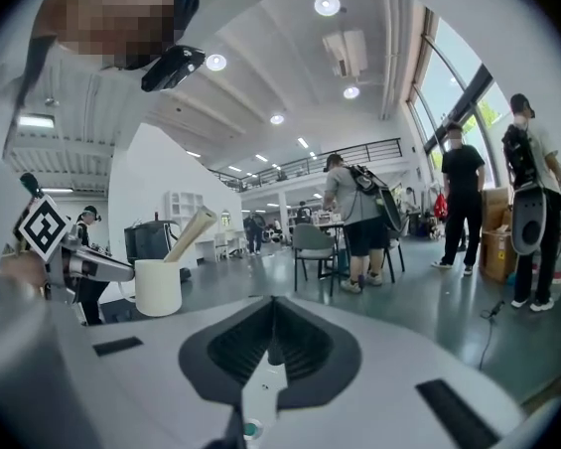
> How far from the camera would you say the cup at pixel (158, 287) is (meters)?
Around 0.19 m
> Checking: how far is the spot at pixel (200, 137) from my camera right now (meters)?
Around 6.51 m
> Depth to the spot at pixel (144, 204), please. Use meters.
Around 2.40 m
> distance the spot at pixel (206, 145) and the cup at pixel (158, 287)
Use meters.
Around 9.15 m
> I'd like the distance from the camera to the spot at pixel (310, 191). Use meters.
Around 7.07 m
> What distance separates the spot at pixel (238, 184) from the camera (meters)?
Around 7.14 m
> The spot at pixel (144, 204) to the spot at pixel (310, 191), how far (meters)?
Around 6.40 m
